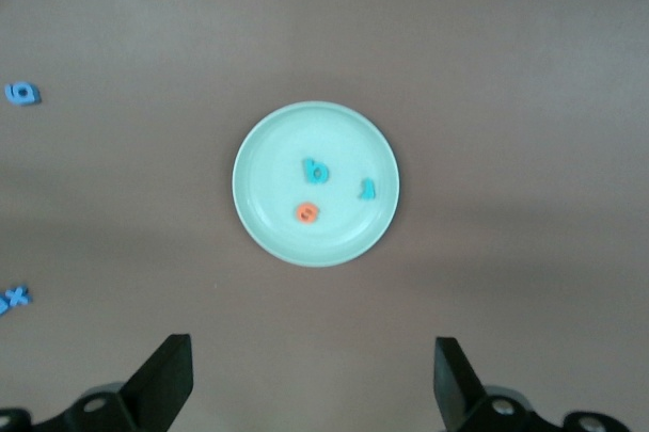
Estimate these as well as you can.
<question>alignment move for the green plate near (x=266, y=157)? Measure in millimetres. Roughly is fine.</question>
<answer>80 left; 67 up</answer>
